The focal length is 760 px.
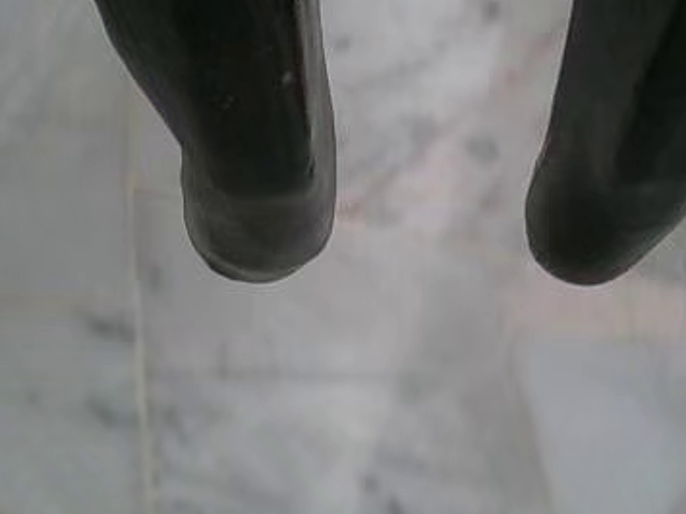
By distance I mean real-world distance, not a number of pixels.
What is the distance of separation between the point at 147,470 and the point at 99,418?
59 millimetres

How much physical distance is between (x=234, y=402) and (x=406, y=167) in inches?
9.59

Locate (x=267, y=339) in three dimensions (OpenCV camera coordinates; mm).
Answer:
(-63, 69, 637)

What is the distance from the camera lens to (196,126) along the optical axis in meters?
0.066

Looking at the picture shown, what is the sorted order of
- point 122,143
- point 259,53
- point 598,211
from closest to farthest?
point 259,53
point 598,211
point 122,143

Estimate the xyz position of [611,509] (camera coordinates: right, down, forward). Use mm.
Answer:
(241, 227, 673)

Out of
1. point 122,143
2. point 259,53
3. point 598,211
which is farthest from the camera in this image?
point 122,143

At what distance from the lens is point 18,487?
62.9 centimetres

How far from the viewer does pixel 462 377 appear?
2.143 feet

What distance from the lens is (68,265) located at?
0.618m

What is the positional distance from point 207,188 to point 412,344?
0.581m

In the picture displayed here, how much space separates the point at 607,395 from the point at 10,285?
0.513m

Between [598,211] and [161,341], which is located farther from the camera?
[161,341]

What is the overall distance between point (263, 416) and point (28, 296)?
214 mm

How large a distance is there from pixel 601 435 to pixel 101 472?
431 millimetres

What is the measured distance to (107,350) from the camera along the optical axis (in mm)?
626

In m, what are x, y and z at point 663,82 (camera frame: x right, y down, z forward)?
(0.027, -0.015, 0.062)

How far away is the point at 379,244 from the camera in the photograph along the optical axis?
0.638 meters

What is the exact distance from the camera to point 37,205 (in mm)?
613

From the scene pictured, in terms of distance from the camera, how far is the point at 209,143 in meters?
0.068

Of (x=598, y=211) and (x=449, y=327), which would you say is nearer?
(x=598, y=211)

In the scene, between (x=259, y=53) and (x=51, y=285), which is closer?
(x=259, y=53)

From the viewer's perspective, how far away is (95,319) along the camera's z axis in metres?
0.624
